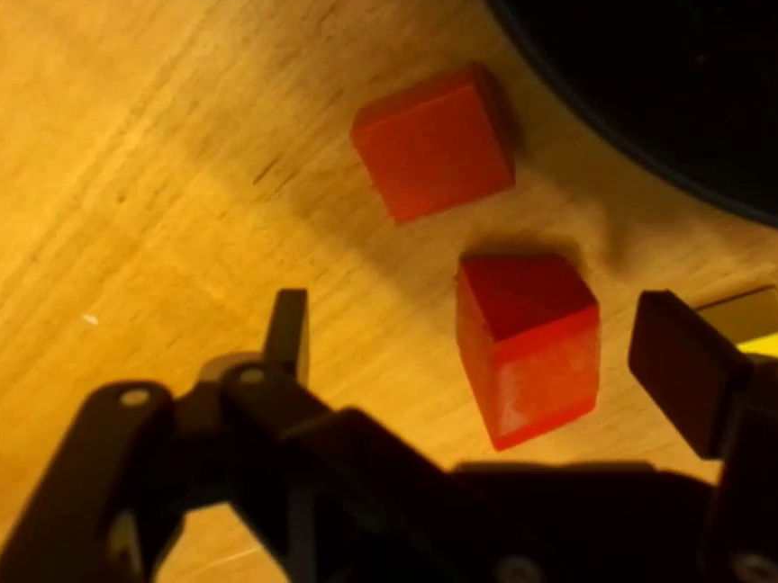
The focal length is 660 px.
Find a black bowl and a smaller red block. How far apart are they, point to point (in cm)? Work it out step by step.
Black bowl: pixel (682, 106), depth ≈ 11.3 cm
Smaller red block: pixel (433, 156), depth ≈ 15.8 cm
Gap across the image ≈ 3.7 cm
Depth gap = 15.8 − 11.3 = 4.5 cm
Straight-line distance = √(gap across the image² + depth gap²) = √(3.7² + 4.5²) = 5.8 cm
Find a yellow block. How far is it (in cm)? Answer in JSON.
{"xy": [753, 318], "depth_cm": 17.8}
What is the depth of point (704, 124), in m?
0.112
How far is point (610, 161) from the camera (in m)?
0.170
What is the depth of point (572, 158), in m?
0.172
